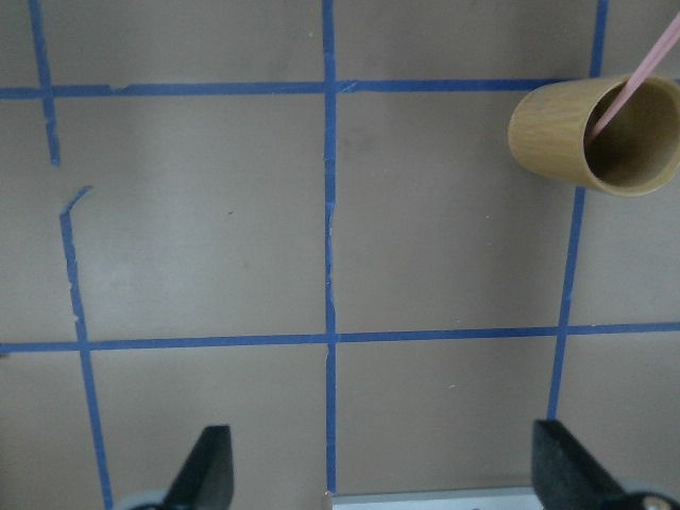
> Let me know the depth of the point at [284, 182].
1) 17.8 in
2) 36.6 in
1)
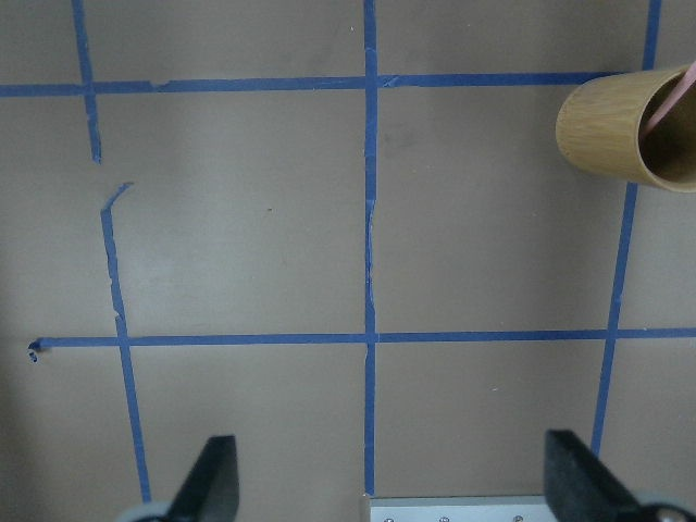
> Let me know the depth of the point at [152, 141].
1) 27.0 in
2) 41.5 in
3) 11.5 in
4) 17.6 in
4)
